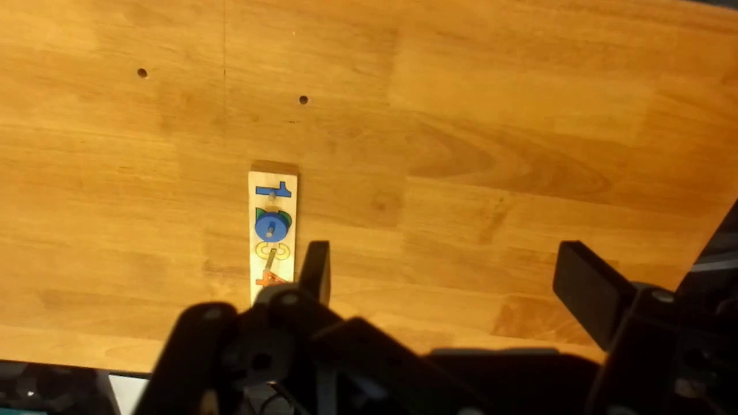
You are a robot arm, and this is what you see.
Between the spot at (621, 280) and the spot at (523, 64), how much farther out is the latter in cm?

The distance from the camera to the spot at (523, 64) exceeds that to the spot at (621, 280) by 29.0 cm.

